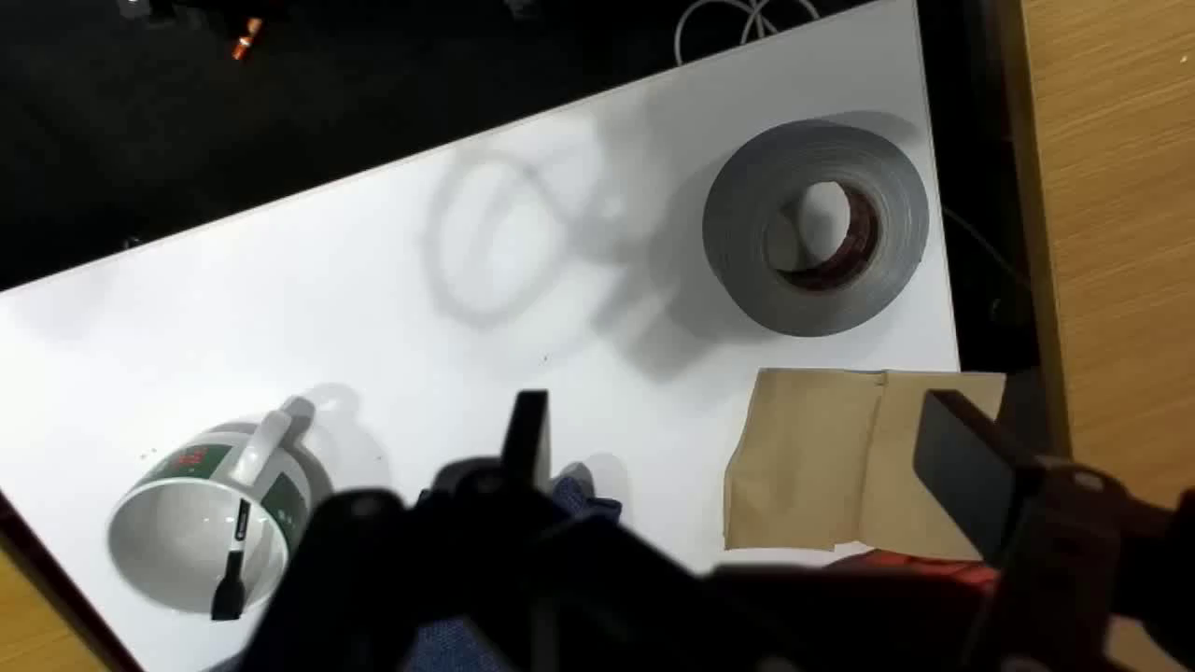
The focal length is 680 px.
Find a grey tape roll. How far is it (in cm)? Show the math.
Location: (815, 308)
Opposite edges: (730, 296), (902, 152)
Apparent span = √((902 - 730)² + (296 - 152)²) = 224 px
Real span ≈ 14.9 cm
Depth = focal length · real span / apparent span = 680 · 14.9 / 224 = 45.2 cm
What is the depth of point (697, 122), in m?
0.482
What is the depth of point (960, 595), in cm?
9.2
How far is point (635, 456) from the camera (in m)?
0.585
